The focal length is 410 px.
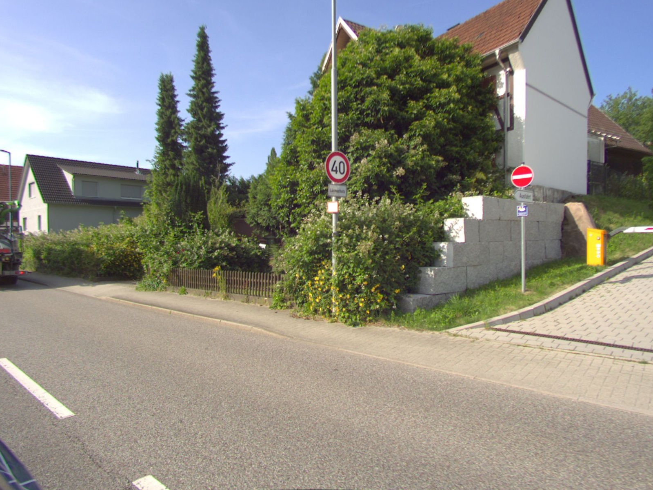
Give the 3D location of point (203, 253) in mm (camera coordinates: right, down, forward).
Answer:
(-4151, 276, 13621)

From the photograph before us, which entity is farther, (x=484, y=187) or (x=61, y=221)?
(x=61, y=221)

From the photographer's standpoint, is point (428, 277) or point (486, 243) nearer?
point (428, 277)

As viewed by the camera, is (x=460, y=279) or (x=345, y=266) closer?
(x=345, y=266)

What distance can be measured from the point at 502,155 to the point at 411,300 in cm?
800

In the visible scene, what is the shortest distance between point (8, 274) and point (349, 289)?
14821mm

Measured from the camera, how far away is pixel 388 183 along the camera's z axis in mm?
10668

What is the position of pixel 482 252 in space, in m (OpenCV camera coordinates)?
(3.43, 0.15, 9.03)

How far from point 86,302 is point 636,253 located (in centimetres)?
1529

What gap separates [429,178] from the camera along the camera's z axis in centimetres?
1118

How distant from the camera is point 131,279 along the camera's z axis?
59.2 feet

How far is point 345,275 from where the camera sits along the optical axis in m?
7.53

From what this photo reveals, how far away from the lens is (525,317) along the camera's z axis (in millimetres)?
6960

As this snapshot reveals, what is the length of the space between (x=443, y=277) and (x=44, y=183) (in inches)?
1440

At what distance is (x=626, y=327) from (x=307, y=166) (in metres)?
9.24

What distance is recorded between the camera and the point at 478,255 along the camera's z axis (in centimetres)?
890

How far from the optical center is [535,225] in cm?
1083

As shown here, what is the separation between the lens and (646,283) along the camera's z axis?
8280mm

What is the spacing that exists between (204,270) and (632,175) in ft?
74.7

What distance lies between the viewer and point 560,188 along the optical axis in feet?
48.3

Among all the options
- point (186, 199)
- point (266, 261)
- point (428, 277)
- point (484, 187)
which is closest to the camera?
point (428, 277)

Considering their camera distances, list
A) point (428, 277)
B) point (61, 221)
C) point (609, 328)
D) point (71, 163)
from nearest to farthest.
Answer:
point (609, 328) < point (428, 277) < point (61, 221) < point (71, 163)

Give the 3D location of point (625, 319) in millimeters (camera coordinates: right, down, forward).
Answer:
(4635, 1132, 6429)
